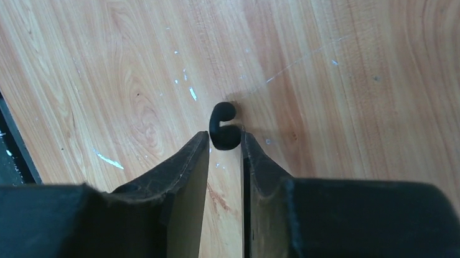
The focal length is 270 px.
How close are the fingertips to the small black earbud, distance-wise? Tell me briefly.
Close to 4 mm.
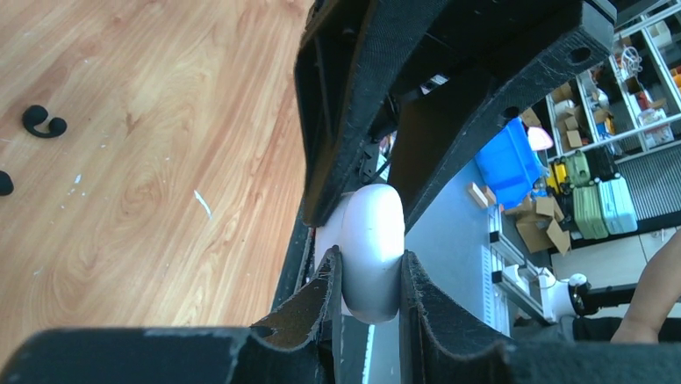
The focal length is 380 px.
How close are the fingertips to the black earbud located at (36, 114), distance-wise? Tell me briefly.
Close to 316 mm.
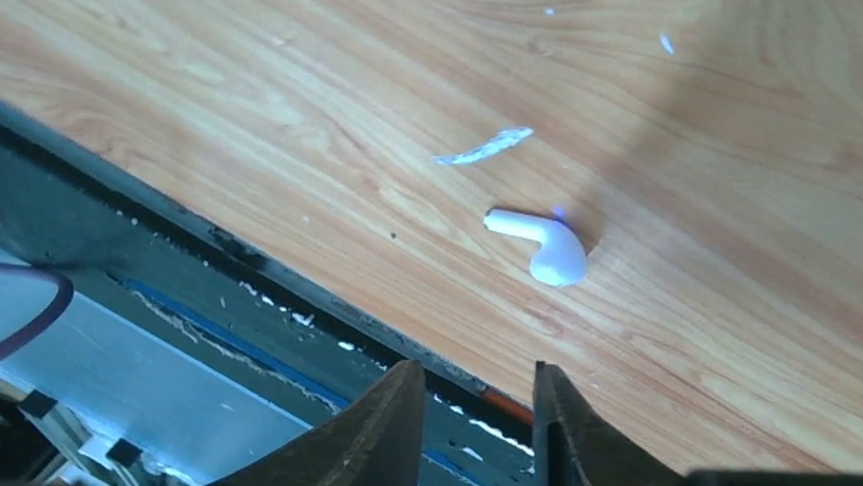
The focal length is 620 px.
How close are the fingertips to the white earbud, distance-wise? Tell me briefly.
Close to 41 mm.
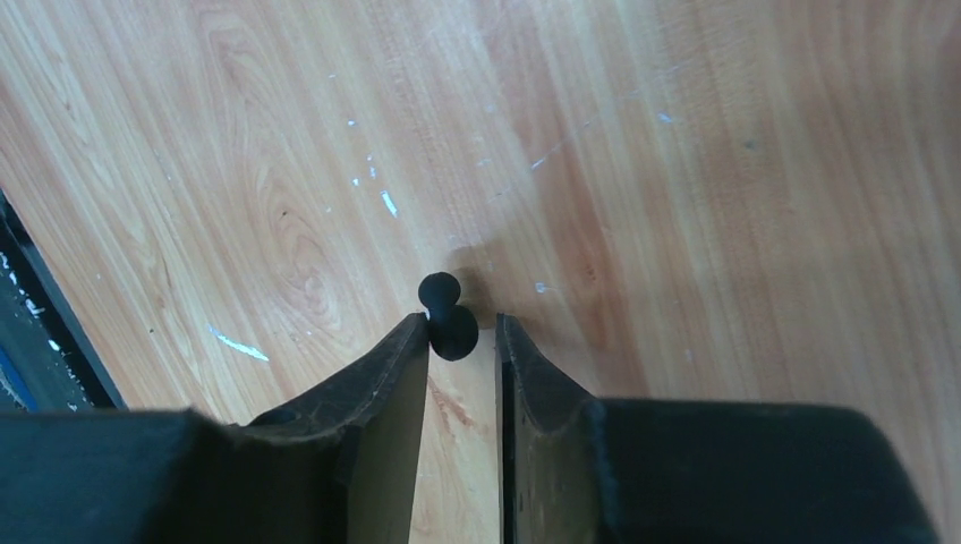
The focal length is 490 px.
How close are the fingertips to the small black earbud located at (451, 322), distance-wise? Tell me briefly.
Close to 3 mm.
